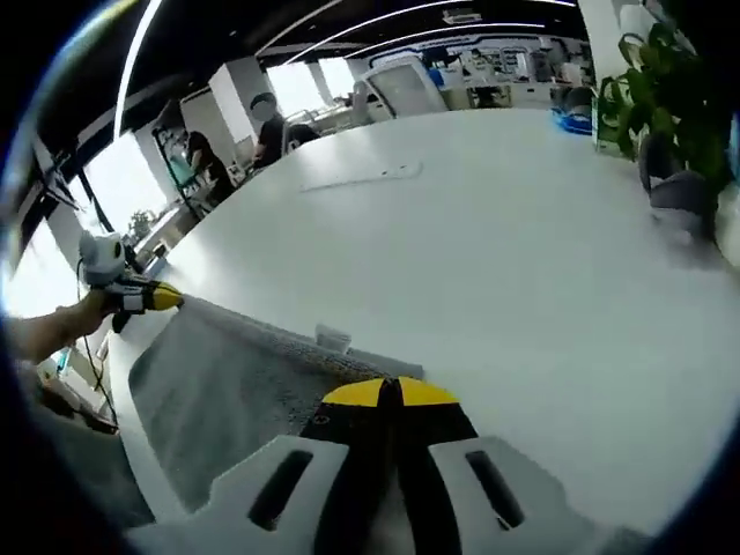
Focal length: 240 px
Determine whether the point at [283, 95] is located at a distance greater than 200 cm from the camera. yes
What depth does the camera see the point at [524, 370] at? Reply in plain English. Looking through the camera, the point at [524, 370] is about 11.9 cm away.
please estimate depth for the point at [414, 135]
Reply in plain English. Along the camera's viewing axis, the point at [414, 135] is 54.3 cm out.
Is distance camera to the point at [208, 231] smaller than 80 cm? yes
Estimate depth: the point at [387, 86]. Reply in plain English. The point at [387, 86] has a depth from the camera of 95.0 cm.
